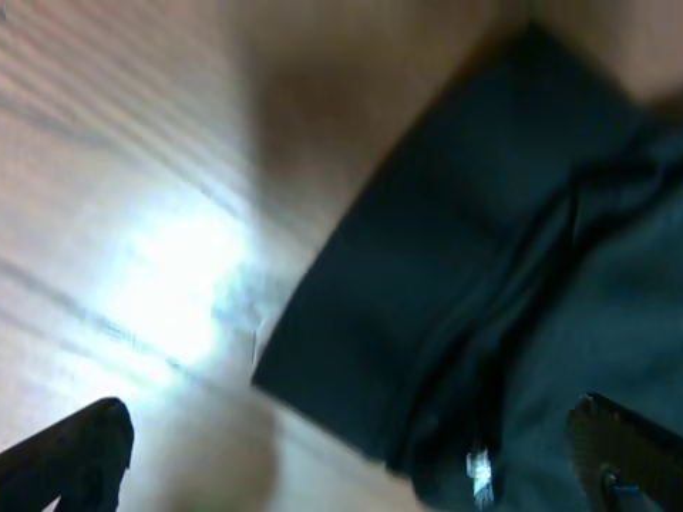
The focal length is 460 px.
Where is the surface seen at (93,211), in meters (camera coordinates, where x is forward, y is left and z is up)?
(0.185, 0.099, 0.018)

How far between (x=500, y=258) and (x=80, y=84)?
178mm

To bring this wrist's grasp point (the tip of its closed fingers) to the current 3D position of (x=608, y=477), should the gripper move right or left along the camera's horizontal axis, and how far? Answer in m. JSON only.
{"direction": "right", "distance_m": 0.047}

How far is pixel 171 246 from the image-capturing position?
0.192m

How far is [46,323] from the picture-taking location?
196 millimetres

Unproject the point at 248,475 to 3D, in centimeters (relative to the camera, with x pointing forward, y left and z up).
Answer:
(22.7, 4.6, -10.8)

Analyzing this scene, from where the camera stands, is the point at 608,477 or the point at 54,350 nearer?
the point at 608,477

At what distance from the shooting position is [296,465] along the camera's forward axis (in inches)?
8.96

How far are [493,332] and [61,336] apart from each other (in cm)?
18.5

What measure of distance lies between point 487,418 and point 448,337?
0.038m

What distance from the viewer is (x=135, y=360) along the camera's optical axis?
0.671ft

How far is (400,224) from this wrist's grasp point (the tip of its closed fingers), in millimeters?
113

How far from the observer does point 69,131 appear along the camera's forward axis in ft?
0.578

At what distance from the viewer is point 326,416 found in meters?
0.219

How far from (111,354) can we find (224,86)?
12.4 cm

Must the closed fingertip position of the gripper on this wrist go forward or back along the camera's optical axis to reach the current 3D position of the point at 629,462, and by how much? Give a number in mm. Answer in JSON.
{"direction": "back", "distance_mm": 21}

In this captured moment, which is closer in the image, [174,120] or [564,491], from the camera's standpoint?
[174,120]

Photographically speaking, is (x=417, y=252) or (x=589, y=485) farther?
(x=417, y=252)

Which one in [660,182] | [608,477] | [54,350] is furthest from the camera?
[54,350]

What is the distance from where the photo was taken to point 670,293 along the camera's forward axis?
180 mm

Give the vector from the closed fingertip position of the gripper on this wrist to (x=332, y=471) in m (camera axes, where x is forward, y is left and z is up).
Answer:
(0.135, 0.006, -0.074)

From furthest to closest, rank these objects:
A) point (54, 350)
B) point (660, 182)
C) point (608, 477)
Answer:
point (54, 350) → point (660, 182) → point (608, 477)

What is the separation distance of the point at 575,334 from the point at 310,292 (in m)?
0.111

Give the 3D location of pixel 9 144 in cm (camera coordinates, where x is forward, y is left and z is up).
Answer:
(17.5, 12.6, 4.2)

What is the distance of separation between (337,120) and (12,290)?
0.151 m

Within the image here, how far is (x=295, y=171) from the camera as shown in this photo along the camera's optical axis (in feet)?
0.616

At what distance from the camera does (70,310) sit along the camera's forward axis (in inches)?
7.70
